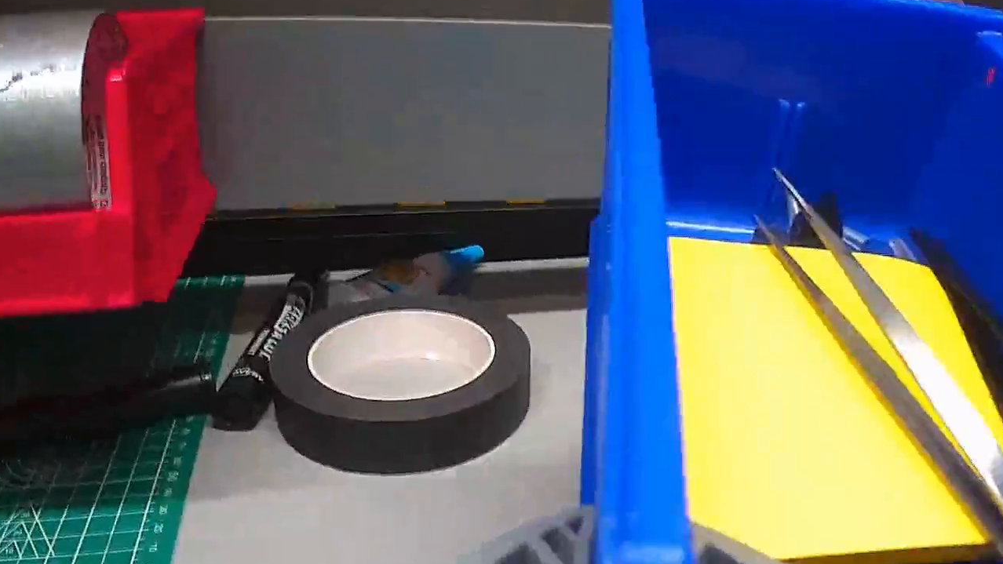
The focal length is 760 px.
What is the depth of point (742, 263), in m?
0.187
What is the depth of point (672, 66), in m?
0.201
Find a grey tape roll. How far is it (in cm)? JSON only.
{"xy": [1, 88], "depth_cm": 17.9}
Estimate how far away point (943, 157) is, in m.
0.212
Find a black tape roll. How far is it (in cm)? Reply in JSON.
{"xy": [343, 428], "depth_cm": 28.2}
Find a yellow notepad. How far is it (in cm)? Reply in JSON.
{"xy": [796, 461], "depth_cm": 14.4}
